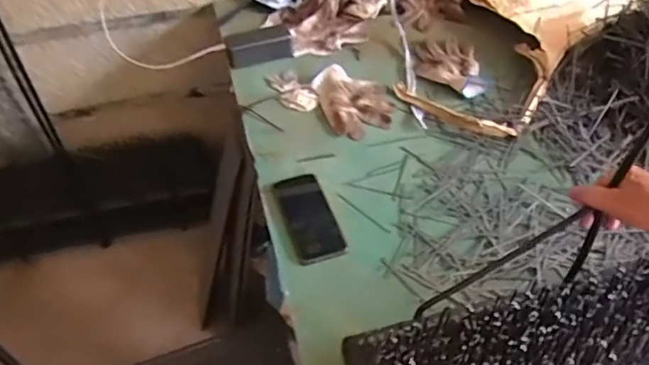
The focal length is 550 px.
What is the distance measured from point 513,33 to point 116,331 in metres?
1.147

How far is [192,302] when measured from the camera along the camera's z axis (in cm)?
144.9

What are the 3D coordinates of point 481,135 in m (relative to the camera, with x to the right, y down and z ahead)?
(0.282, -0.084, 0.997)

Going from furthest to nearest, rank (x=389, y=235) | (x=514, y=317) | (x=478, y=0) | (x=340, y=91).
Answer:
(x=478, y=0) > (x=340, y=91) > (x=389, y=235) > (x=514, y=317)

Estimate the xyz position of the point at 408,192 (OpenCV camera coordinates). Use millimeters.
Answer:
(139, 17, 913)

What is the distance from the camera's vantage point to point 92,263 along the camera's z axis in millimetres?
1470

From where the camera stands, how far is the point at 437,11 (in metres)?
1.247

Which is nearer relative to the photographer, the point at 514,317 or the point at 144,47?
the point at 514,317

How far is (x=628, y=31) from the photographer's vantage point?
3.341ft

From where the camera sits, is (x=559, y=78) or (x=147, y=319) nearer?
(x=559, y=78)

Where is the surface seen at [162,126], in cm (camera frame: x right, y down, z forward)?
(-44.7, -15.6, 153.1)

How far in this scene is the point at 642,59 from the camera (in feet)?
3.422

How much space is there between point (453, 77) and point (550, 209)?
1.099 feet

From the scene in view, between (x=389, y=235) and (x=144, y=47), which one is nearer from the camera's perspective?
(x=389, y=235)

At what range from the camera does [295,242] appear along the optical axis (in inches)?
33.42

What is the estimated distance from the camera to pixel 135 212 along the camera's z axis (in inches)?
57.08

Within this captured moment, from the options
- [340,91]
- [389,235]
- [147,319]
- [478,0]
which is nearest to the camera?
[389,235]

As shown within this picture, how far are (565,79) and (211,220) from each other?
36.45 inches

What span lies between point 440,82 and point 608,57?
1.135 feet

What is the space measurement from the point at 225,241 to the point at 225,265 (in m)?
0.065

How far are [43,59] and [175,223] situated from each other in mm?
512

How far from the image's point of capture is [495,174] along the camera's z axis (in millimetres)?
947

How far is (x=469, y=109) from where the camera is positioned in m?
1.051
